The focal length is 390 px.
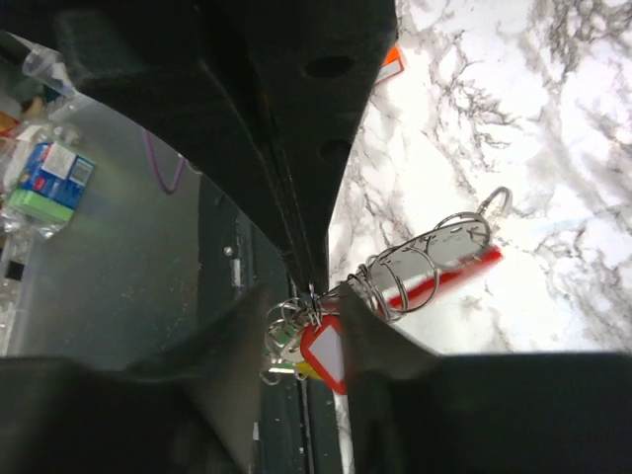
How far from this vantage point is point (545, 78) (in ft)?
1.276

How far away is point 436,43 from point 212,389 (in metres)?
0.505

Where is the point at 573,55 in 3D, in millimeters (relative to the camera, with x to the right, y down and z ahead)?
(256, -184, 385)

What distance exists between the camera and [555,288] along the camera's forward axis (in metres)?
0.318

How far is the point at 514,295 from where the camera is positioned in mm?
329

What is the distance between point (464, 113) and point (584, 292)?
0.215 meters

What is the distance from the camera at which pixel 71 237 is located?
25.14 inches

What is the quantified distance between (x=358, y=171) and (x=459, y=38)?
200mm

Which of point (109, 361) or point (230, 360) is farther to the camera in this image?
point (109, 361)

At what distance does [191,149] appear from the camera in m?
0.082

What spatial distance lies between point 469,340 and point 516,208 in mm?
128

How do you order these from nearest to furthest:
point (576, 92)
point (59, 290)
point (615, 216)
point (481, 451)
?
point (481, 451)
point (615, 216)
point (576, 92)
point (59, 290)

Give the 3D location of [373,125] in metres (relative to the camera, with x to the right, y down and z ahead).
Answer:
(0.065, -0.134, 0.459)

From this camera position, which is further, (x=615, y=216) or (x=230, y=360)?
(x=615, y=216)

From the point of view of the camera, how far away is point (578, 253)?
0.320m

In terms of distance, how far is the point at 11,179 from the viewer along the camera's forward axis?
0.646 meters

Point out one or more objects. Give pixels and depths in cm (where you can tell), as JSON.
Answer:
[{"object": "keyring", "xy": [444, 281]}, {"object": "keys", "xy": [290, 346], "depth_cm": 16.7}]

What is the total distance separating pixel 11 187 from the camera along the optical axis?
63.1cm
